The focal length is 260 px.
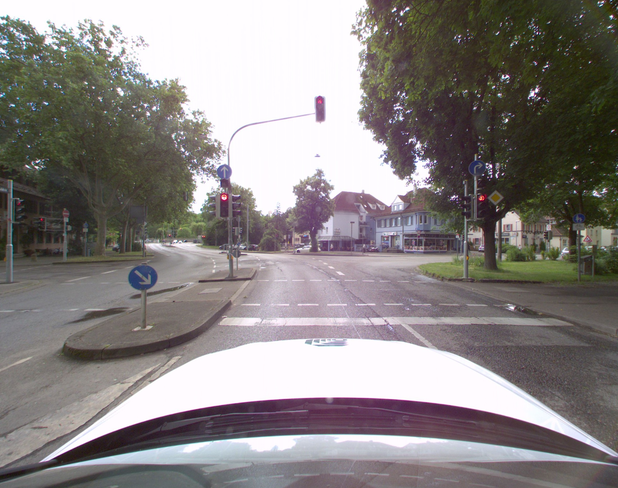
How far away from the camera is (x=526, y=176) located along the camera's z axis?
11.3 metres

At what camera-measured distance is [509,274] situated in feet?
40.4

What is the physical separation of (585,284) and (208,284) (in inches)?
588

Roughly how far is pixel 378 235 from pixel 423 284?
45.1 metres

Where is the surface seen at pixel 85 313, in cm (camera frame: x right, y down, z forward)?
(-507, 156, 623)

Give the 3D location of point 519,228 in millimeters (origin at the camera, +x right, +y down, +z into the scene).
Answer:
(40799, -2875, 47715)

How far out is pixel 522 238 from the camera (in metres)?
47.3

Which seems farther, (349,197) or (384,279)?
(349,197)

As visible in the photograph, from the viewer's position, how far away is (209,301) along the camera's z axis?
6.22 m

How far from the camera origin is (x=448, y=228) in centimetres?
1473

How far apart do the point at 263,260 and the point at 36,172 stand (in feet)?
74.8

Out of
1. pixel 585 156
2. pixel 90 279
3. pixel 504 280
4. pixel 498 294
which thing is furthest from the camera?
pixel 90 279

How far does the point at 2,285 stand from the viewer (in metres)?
10.4

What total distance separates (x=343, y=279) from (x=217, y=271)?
256 inches

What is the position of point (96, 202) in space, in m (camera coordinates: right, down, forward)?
(-18.42, -3.61, 23.64)

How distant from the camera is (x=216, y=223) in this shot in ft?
237

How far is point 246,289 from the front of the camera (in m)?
8.30

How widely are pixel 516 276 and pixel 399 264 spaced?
371 inches

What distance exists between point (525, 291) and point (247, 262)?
17.4 meters

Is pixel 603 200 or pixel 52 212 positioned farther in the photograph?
pixel 52 212

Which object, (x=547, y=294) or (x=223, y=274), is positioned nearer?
(x=547, y=294)

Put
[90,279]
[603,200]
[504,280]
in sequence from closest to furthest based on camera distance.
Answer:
[504,280] < [90,279] < [603,200]

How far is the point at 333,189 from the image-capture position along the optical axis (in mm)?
34837
